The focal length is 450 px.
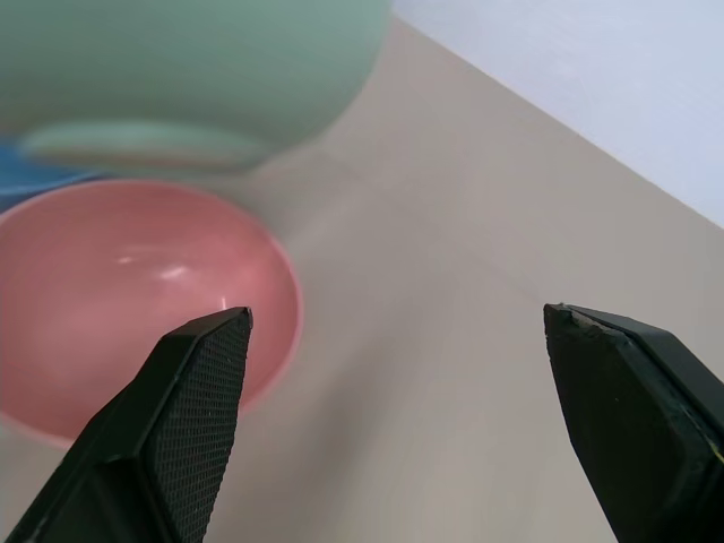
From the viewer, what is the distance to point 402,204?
37.2 centimetres

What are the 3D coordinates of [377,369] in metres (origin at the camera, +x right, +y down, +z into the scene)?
(0.012, 0.058, 0.261)

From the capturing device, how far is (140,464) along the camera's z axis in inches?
2.23

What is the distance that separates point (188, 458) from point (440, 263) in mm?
295

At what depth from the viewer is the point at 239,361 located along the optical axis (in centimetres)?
9.4

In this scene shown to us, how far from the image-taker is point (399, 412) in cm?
25.0

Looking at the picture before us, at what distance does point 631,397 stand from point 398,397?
0.196 meters

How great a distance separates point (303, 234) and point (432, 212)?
0.427 ft

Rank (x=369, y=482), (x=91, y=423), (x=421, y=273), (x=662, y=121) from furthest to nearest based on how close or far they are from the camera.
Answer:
(x=662, y=121) → (x=421, y=273) → (x=369, y=482) → (x=91, y=423)

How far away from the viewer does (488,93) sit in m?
0.577

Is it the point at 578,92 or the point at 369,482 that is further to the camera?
the point at 578,92

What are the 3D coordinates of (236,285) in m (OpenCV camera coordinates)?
(-0.065, 0.008, 0.244)

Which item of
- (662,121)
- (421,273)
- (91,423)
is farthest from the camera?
(662,121)

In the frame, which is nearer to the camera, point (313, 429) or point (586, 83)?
point (313, 429)

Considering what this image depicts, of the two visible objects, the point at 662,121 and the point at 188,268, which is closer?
the point at 188,268

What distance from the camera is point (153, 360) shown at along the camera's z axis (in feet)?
0.235

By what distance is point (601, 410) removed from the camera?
0.247 feet

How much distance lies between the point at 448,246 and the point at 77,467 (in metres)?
0.329

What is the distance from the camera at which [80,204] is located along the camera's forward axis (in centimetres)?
20.8

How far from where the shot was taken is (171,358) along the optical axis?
72mm

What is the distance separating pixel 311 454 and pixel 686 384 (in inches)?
7.24

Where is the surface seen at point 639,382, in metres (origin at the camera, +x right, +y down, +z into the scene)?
(0.042, 0.017, 0.066)
